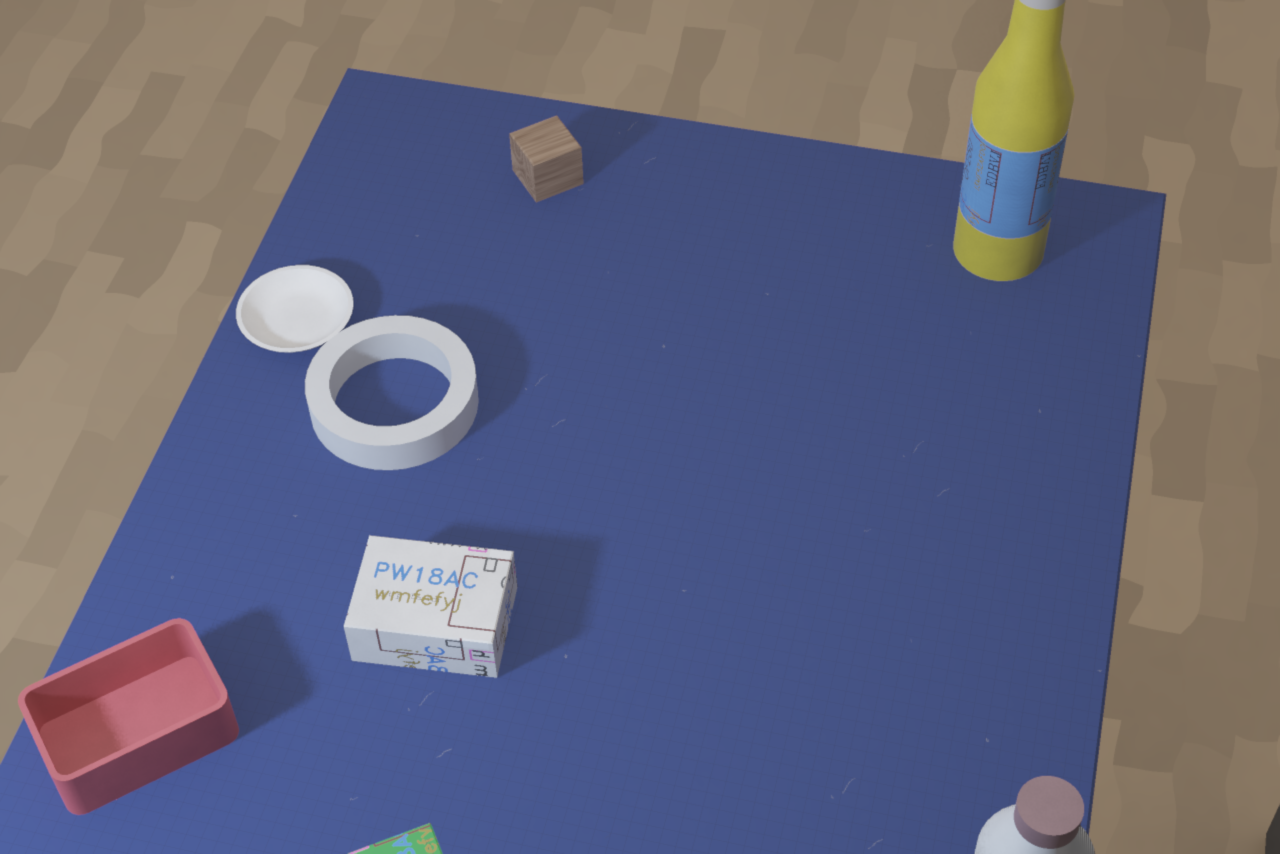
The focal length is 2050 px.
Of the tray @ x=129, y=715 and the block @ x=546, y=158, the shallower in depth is the tray.
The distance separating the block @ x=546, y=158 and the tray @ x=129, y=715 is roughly 0.5 meters.
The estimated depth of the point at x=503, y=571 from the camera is 1.2 meters.
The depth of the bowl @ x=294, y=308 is 1.3 meters.
